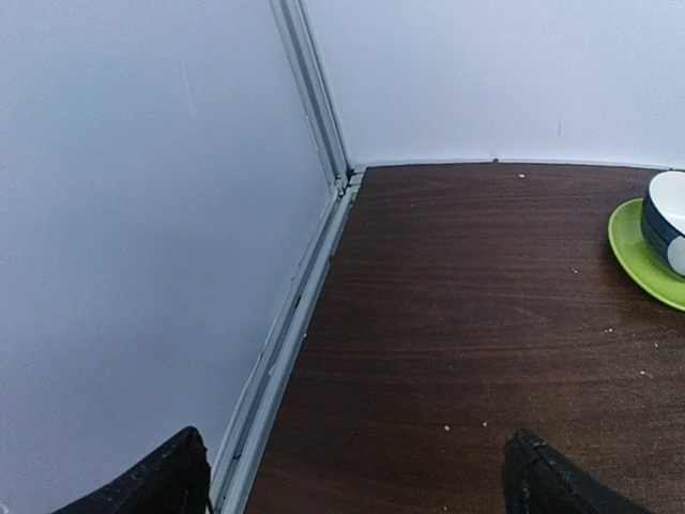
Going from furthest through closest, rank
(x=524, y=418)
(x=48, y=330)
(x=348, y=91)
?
(x=348, y=91)
(x=524, y=418)
(x=48, y=330)

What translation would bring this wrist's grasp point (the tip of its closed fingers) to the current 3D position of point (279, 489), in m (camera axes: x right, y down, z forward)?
(-0.050, 0.099, 0.118)

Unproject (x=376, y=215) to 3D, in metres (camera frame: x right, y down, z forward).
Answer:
(0.027, -0.057, 0.395)

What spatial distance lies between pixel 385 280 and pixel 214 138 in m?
0.19

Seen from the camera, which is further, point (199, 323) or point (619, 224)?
point (619, 224)

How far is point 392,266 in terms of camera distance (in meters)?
0.34

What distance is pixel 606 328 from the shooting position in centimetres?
23.4

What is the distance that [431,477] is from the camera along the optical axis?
198 mm

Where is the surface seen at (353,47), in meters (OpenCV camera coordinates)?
(0.002, -0.273, 0.391)

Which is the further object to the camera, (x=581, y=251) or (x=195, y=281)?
(x=581, y=251)

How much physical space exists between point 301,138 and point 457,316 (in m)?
0.28

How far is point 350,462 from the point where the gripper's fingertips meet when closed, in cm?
14.6

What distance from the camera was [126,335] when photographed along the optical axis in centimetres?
18.9

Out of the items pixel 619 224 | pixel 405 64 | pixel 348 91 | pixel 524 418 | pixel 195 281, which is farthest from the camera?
pixel 348 91

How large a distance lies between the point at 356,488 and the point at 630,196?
41.0 centimetres

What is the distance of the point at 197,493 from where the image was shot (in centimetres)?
8.4

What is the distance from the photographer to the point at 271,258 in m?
0.35

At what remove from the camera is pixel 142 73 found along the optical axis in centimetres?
19.1

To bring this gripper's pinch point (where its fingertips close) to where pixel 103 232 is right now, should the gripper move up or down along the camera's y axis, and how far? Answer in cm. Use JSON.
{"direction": "up", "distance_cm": 7.3}

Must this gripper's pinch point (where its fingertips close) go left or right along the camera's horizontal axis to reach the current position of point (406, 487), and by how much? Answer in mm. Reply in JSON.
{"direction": "right", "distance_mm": 33}

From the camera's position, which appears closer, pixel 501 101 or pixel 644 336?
pixel 644 336

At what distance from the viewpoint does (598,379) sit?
209mm

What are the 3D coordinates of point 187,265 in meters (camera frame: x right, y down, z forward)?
(-0.120, -0.002, 0.246)

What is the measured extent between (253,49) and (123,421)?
0.34m

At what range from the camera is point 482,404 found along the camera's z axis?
224mm

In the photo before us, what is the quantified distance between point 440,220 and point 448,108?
0.17 meters

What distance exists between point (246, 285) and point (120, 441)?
0.18 metres
